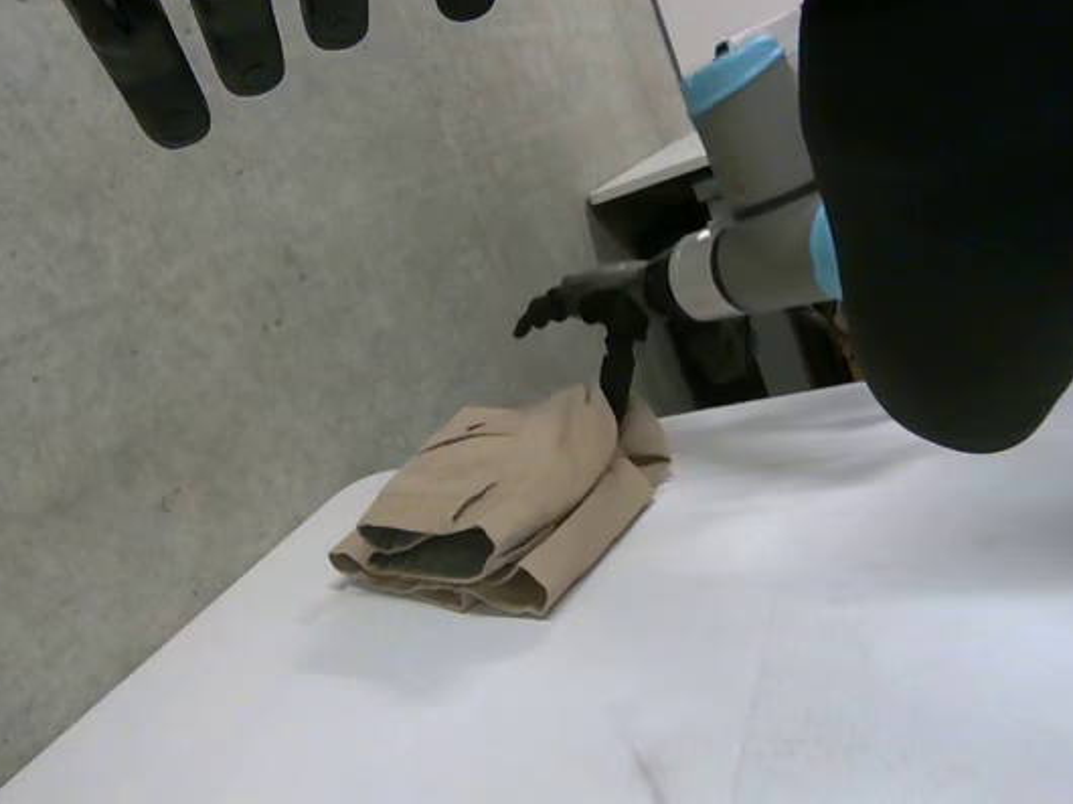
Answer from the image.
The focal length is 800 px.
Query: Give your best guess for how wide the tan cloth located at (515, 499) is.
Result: 20.3 centimetres
